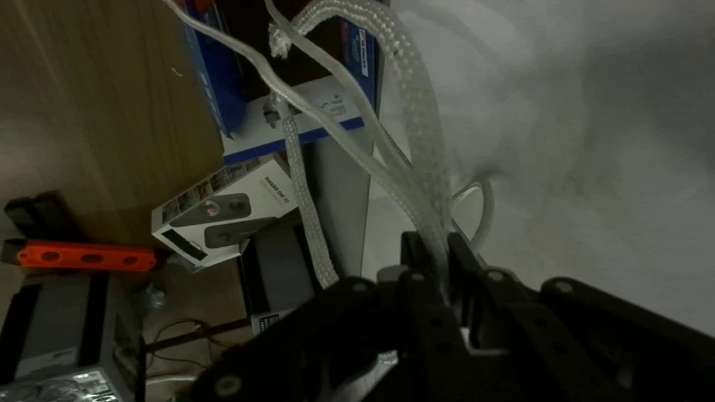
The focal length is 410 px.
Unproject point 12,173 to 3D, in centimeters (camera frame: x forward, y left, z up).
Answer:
(56.3, 47.6, 4.2)

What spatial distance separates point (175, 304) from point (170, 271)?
0.339ft

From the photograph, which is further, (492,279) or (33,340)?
(33,340)

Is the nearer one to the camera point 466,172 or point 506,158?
point 506,158

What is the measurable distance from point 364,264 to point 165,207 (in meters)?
0.335

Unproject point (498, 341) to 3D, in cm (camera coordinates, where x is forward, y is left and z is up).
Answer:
(10.9, -3.7, -3.7)

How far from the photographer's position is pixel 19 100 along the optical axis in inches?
20.24

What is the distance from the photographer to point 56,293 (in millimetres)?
645

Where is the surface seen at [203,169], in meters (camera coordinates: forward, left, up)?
(0.662, 0.252, 0.056)

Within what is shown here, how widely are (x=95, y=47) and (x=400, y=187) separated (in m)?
0.533

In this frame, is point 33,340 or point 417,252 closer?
point 417,252

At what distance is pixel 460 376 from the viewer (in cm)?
7.7

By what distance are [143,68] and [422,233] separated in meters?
0.539

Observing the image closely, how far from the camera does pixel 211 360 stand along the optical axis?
39.26 inches

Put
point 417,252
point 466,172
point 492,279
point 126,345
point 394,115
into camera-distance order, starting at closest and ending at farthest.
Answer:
point 492,279 < point 417,252 < point 466,172 < point 394,115 < point 126,345

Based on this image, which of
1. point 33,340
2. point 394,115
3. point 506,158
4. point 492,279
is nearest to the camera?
point 492,279

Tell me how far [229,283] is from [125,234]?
241 millimetres

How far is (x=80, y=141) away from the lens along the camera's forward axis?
570 millimetres

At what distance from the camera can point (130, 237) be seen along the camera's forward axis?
2.267ft

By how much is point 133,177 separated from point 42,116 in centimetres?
13.7

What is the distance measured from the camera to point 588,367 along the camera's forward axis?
81mm

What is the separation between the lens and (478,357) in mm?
94

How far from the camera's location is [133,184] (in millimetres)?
636
